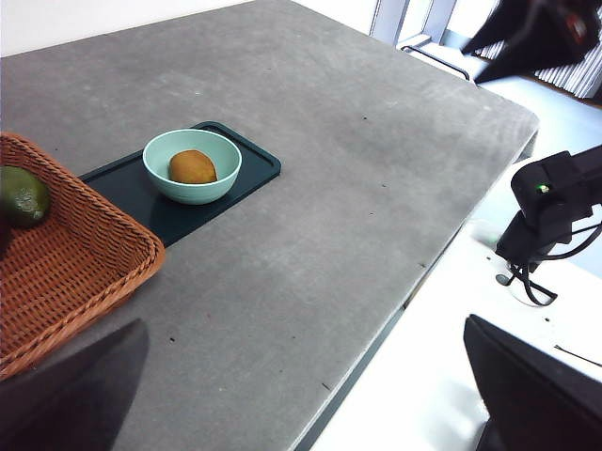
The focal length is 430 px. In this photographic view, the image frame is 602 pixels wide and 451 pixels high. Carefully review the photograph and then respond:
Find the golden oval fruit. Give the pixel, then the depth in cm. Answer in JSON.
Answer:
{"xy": [193, 166], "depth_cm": 54.2}

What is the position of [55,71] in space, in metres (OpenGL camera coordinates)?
(-0.433, 0.264, -0.733)

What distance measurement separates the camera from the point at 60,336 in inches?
13.75

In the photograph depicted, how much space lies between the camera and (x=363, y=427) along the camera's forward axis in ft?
1.291

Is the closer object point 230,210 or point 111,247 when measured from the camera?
point 111,247

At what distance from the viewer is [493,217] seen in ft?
2.146

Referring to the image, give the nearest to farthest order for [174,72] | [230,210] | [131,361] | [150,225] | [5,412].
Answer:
[5,412], [131,361], [150,225], [230,210], [174,72]

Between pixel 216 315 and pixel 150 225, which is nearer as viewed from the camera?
pixel 216 315

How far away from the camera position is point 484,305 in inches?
20.47

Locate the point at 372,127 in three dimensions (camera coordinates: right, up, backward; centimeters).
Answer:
(11.9, 18.1, -78.4)

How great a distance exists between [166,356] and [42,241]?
0.199 m

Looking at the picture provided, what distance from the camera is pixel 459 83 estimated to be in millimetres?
989

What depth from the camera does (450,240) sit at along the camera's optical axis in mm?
602

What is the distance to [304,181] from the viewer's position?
0.638 m

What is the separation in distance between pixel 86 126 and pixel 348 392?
1.754ft

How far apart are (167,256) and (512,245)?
17.28 inches

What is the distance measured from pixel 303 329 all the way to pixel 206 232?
6.96 inches

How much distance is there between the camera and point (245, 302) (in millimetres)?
470
